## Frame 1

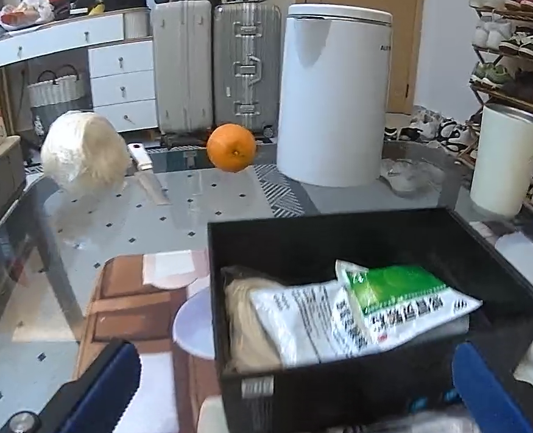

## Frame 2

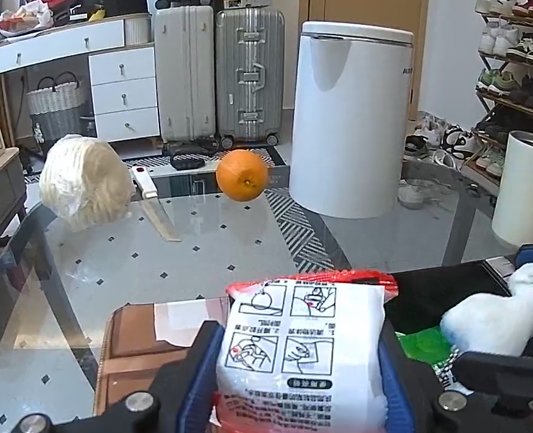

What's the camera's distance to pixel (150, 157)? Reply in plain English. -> It's roughly 1873 mm from the lens.
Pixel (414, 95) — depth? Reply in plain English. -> About 2511 mm.
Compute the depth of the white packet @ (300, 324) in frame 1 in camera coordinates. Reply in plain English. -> Roughly 203 mm from the viewpoint.
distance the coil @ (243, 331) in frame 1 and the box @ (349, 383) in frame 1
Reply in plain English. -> It's about 70 mm.
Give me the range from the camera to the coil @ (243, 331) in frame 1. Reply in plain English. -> About 195 mm from the camera.
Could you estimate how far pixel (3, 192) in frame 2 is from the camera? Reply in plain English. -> The depth is 905 mm.
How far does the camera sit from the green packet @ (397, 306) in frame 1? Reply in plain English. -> The depth is 220 mm.
